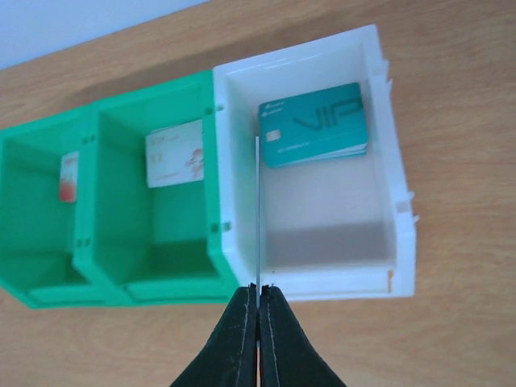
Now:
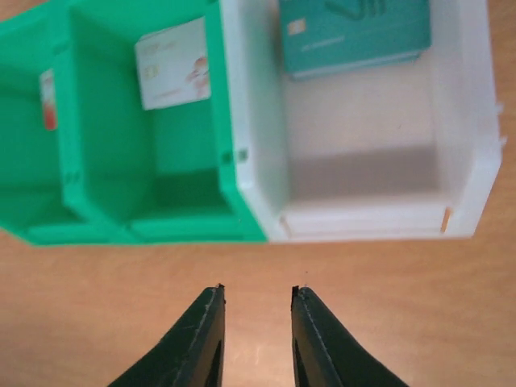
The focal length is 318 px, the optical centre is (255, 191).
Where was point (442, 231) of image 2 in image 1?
[389, 291]
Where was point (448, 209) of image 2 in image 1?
[390, 272]
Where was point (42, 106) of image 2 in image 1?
[59, 181]
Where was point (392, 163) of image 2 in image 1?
[351, 235]
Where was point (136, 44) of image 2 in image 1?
[147, 136]
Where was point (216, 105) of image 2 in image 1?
[208, 186]
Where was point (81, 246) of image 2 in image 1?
[75, 309]
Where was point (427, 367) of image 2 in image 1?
out of view
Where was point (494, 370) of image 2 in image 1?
out of view
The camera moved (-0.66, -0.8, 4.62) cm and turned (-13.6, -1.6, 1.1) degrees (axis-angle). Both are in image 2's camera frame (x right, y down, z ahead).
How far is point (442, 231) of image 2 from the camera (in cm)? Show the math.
In image 1: (389, 291)
Lens distortion: small
Without the rotation = (389, 291) rotated by (13.6, 1.6, -1.1) degrees = (395, 211)
Shift in x = 395 - 442 = -47 px
Pixels from centre = 395 - 255 = 140 px
Depth = (focal length × move right - pixels from centre × move ahead) / shift = (318 × (-0.66) - 140 × 4.62) / (-47) = (-209.88 - 646.8) / (-47) = -856.68 / (-47) = 18.2 cm
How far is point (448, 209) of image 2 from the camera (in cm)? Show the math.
In image 1: (390, 272)
Lens distortion: small
Without the rotation = (390, 272) rotated by (13.6, 1.6, -1.1) degrees = (397, 193)
Shift in x = 397 - 448 = -51 px
Pixels from centre = 397 - 255 = 142 px
Depth = (focal length × move right - pixels from centre × move ahead) / shift = (318 × (-0.66) - 142 × 4.62) / (-51) = (-209.88 - 656.04) / (-51) = -865.92 / (-51) = 17.0 cm
